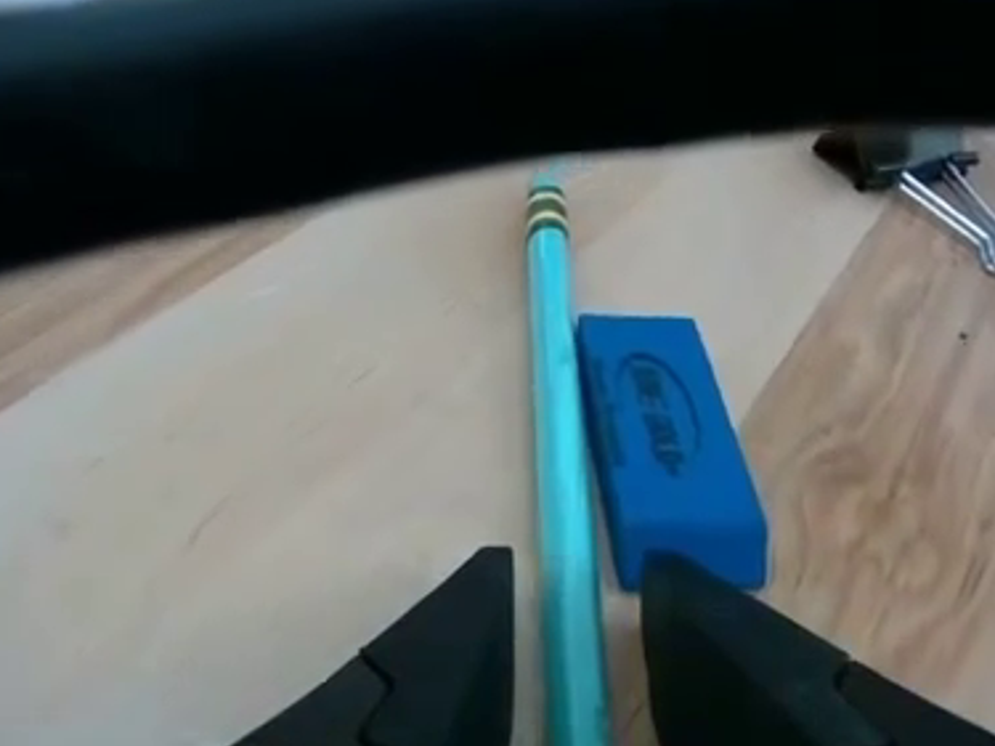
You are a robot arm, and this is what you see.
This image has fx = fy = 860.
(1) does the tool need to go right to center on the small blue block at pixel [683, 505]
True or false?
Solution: true
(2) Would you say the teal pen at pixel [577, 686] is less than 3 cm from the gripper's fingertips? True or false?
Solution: true
